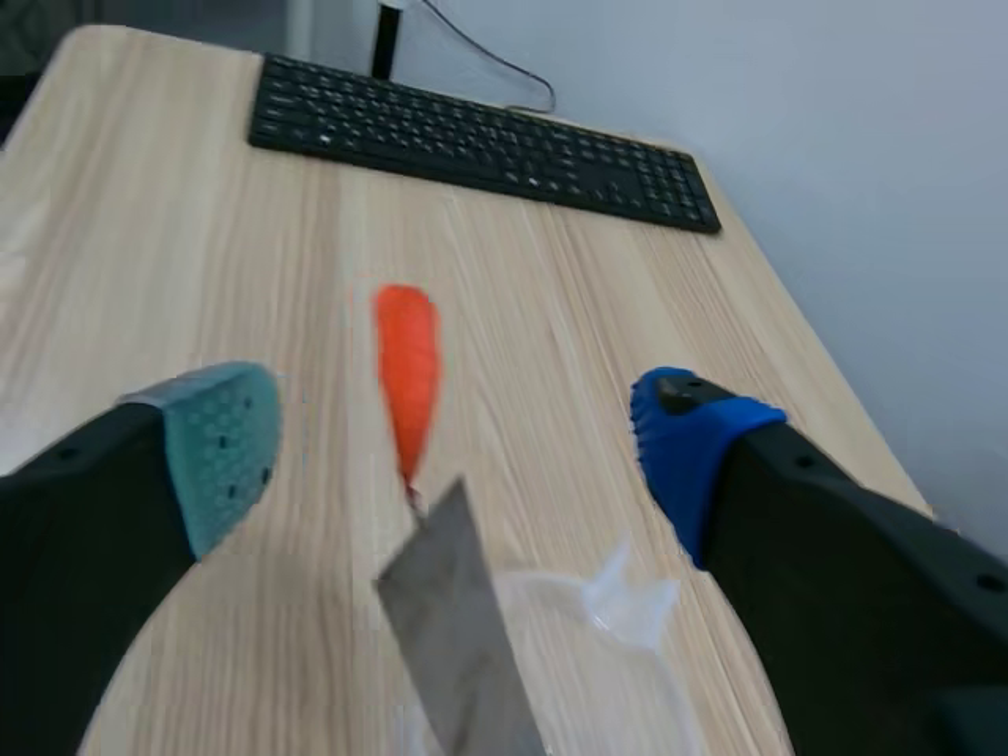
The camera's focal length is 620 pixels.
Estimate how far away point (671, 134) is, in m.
0.69
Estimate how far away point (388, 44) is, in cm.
60.8
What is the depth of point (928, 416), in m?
0.71
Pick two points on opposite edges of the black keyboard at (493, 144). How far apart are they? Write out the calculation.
Actual span ≈ 40.7 cm
Opposite edges: (256, 99), (703, 185)
Span in the image = √((703 - 256)² + (185 - 99)²) = 455 px
